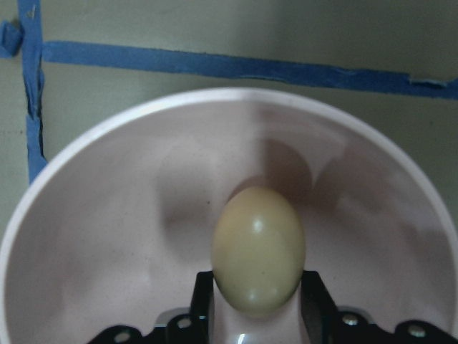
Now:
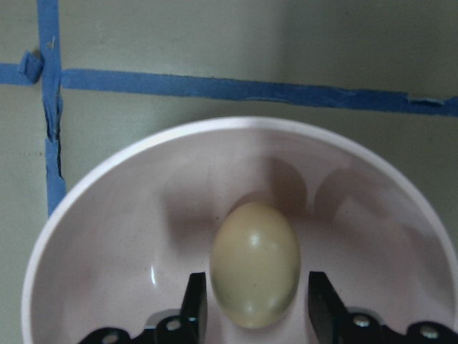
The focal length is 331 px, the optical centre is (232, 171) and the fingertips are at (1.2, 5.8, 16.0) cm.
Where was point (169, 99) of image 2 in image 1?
[158, 75]
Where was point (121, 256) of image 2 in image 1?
[111, 247]
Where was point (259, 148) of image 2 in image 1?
[255, 127]
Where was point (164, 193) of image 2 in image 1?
[155, 177]
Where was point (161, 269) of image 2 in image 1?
[157, 263]
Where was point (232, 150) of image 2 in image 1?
[225, 129]
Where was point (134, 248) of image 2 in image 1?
[126, 239]
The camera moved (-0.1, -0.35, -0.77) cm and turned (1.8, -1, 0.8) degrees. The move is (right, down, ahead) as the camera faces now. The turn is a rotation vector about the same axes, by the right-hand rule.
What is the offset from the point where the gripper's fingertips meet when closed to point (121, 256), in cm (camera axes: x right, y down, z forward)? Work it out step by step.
In image 1: (111, 247)
Lens distortion: small
Without the rotation = (111, 247) rotated by (-1.8, 1, -0.8) degrees = (118, 259)
Disparity in x = 118 - 121 = -3 px, too small to triangulate
Depth ~ 15.5 cm
Right of the camera = (x - centre x) * depth / focal length = (121 - 232) * 15.5 / 331 = -5.2 cm
Down from the camera = (y - centre y) * depth / focal length = (256 - 171) * 15.5 / 331 = 4.0 cm
From the fingertips = (right, down, depth) - fingertips = (-5.2, 4.0, 15.5) - (1.2, 5.8, 16.0) = (-6.4, -1.8, -0.5) cm
Would closing now pinch that exact spot? no
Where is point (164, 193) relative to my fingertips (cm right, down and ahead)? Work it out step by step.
In image 1: (155, 177)
Lens distortion: small
Without the rotation = (155, 177) rotated by (-1.8, 1, -0.8) degrees = (161, 188)
Disparity in y = 188 - 193 = -5 px, too small to triangulate
Depth ~ 15.7 cm
Right of the camera = (x - centre x) * depth / focal length = (164 - 232) * 15.7 / 331 = -3.2 cm
Down from the camera = (y - centre y) * depth / focal length = (193 - 171) * 15.7 / 331 = 1.0 cm
From the fingertips = (right, down, depth) - fingertips = (-3.2, 1.0, 15.7) - (1.2, 5.8, 16.0) = (-4.4, -4.8, -0.3) cm
Would closing now pinch that exact spot? no
